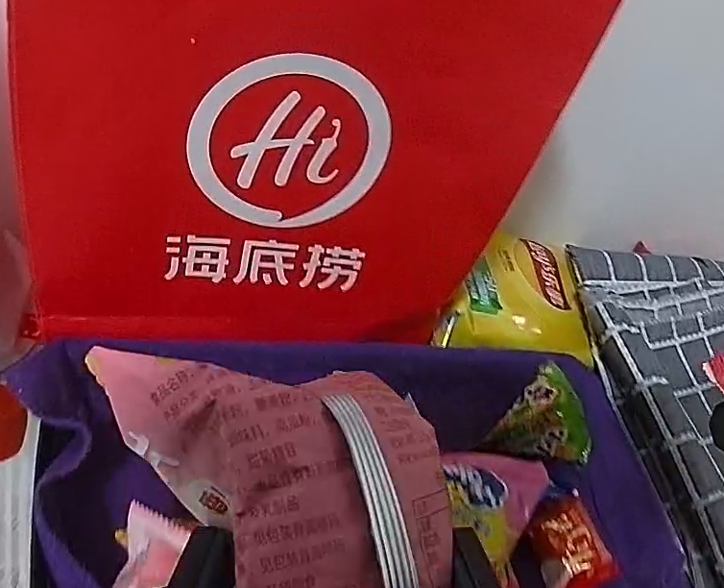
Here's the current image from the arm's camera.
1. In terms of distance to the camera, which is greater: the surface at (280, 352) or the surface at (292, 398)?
The surface at (280, 352)
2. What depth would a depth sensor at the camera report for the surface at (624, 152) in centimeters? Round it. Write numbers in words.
Forty-four centimetres
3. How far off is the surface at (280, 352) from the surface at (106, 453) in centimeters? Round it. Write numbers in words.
Eleven centimetres
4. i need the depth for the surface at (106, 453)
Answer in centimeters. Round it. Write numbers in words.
Twenty-seven centimetres
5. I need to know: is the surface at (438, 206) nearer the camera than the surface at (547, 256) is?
Yes
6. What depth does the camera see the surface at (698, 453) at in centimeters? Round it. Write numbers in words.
Thirty-two centimetres
